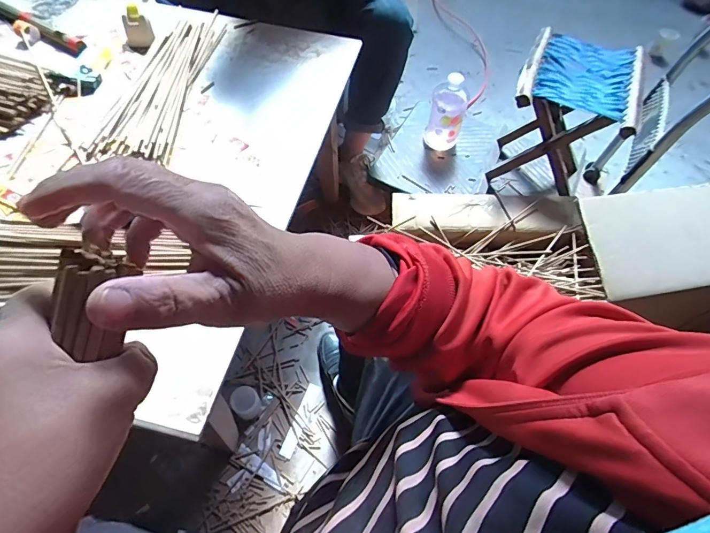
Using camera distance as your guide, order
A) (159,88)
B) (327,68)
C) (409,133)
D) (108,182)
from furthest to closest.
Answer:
(409,133) → (327,68) → (159,88) → (108,182)

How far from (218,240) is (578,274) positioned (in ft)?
2.672

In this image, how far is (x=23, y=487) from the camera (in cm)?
13.6

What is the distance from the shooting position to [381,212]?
44.19 inches

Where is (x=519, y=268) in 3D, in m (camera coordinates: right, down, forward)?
(0.349, 0.004, 0.867)

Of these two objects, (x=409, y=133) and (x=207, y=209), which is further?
(x=409, y=133)

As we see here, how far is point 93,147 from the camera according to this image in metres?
0.626

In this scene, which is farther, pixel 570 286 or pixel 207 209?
pixel 570 286

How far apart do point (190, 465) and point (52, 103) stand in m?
0.688

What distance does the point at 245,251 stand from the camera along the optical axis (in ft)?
0.618

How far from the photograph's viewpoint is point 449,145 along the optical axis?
109.5 centimetres

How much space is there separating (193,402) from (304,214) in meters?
0.692

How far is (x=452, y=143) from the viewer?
1.087 meters

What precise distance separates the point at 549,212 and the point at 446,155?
0.349 metres

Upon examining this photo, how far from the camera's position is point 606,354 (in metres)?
0.235

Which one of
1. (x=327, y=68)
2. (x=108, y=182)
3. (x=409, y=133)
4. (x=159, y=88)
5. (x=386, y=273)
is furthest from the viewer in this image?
(x=409, y=133)

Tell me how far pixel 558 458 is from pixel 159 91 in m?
0.755

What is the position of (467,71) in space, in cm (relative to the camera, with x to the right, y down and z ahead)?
(43.6, -75.8, 158.9)

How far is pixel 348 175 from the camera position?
1113 millimetres

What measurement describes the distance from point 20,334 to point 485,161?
1107 millimetres

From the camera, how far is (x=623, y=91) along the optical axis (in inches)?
32.76

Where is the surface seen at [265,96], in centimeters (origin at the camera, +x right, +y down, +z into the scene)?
(-16.0, -30.3, 72.8)

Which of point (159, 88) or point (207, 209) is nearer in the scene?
point (207, 209)
